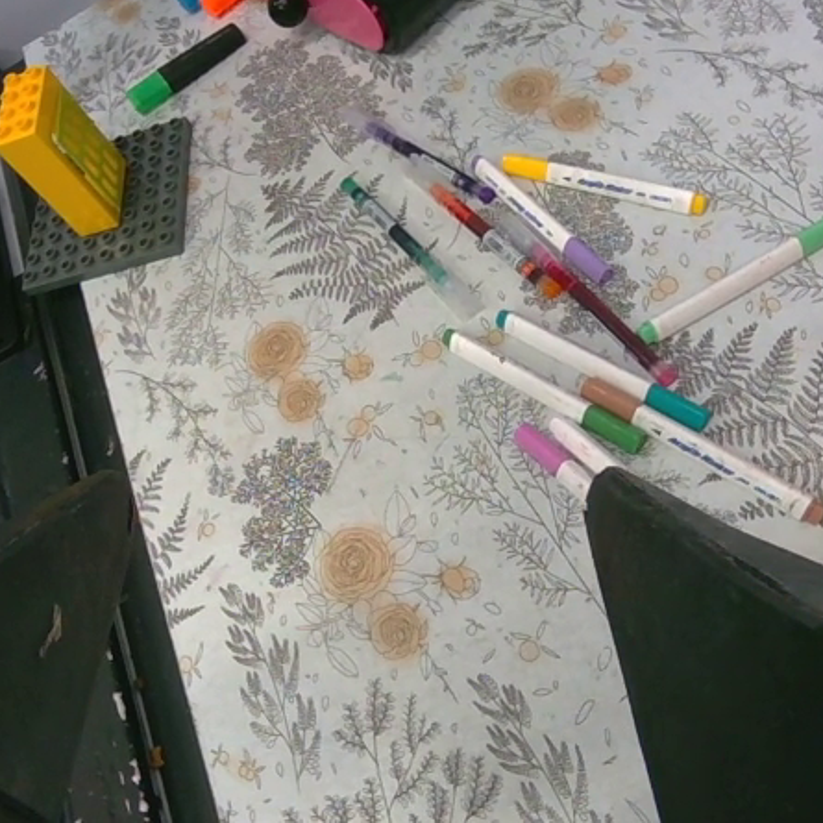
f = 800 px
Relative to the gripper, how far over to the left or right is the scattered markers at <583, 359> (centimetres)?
About 11.6 cm to the right.

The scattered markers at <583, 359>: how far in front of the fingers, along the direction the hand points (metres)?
0.198 m from the fingertips.

